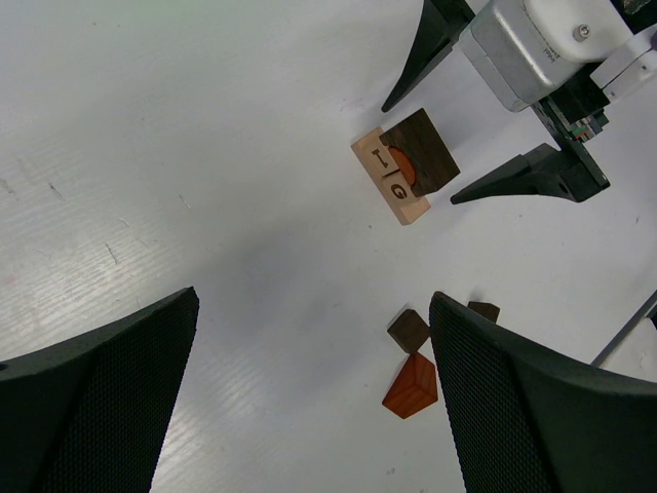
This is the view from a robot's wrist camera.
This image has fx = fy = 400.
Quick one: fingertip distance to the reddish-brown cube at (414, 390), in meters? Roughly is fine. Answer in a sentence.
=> From the end effector fingertips to the reddish-brown cube at (414, 390) it is 0.24 meters.
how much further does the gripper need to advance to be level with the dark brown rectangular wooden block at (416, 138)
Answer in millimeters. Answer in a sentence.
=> Looking down the gripper's axis, the fingertips are behind the dark brown rectangular wooden block at (416, 138) by 179 millimeters.
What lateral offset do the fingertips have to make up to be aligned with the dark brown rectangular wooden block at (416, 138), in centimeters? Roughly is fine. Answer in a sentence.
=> The left-right offset of the dark brown rectangular wooden block at (416, 138) with respect to the end effector is 7 centimeters to the right.
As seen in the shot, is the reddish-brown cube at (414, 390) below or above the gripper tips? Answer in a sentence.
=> In the shot, the reddish-brown cube at (414, 390) is below the gripper tips.
